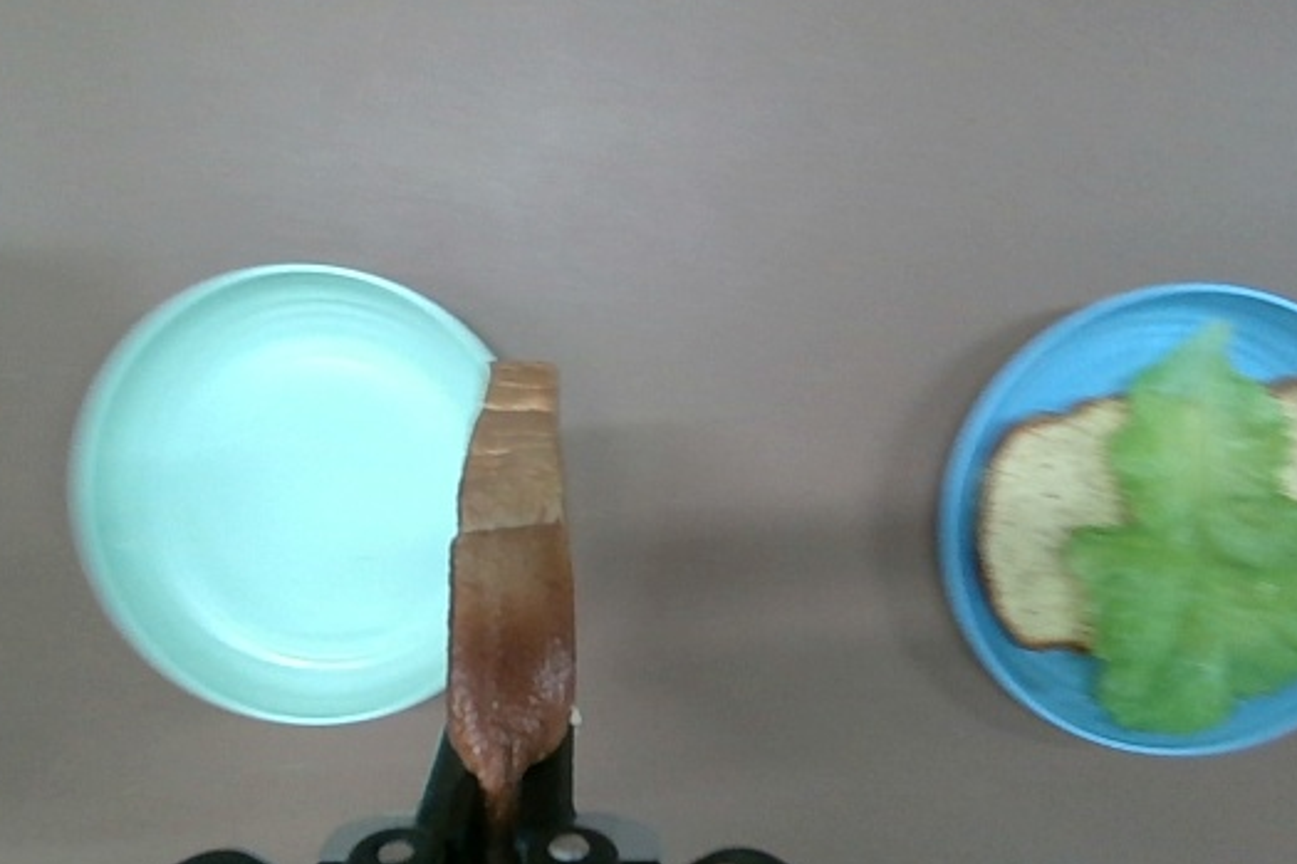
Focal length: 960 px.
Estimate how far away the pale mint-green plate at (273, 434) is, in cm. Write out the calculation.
Actual span: about 19.6 cm
Edges: (237, 709), (301, 266)
Span in pixels = sqrt((301 - 237)^2 + (709 - 266)^2) = 448 px
Depth = focal length * actual span / span in pixels = 960 * 19.6 / 448 = 42.0 cm
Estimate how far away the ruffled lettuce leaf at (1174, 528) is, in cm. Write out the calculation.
Actual span: about 12.6 cm
Edges: (1115, 436), (1276, 686)
Span in pixels = sqrt((1276 - 1115)^2 + (686 - 436)^2) = 297 px
Depth = focal length * actual span / span in pixels = 960 * 12.6 / 297 = 40.7 cm
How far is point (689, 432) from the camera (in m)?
0.419
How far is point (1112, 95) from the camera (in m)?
0.396
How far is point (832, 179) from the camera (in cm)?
40.5
